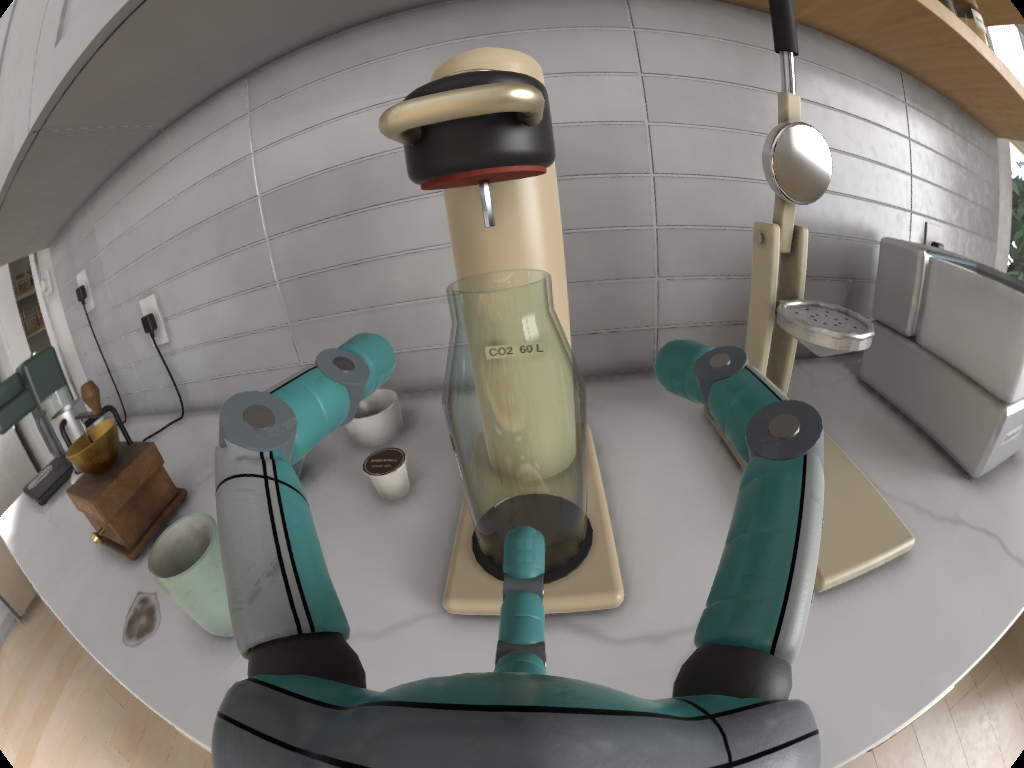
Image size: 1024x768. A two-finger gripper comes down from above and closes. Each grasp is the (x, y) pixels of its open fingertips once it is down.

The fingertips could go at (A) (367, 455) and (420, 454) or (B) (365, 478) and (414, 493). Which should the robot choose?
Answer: B

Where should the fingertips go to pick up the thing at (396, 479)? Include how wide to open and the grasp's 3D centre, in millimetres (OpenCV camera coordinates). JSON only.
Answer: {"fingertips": [[363, 493], [421, 471]], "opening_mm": 71, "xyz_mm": [-134, 111, 402]}

